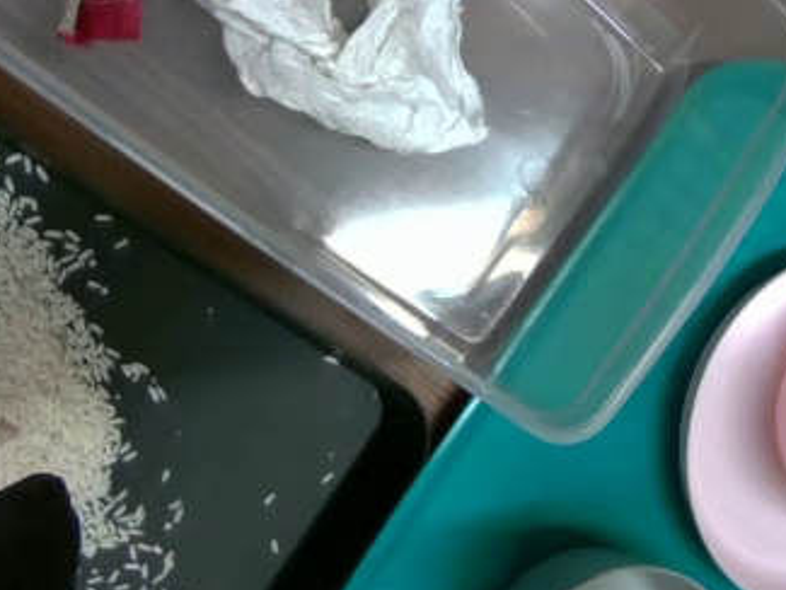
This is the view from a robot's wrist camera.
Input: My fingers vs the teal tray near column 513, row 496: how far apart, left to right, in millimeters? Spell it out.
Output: right by twenty-seven millimetres
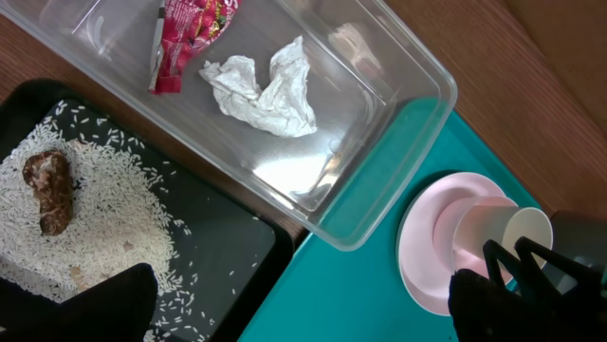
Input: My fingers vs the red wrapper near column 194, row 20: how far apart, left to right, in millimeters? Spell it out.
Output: left by one hundred millimetres
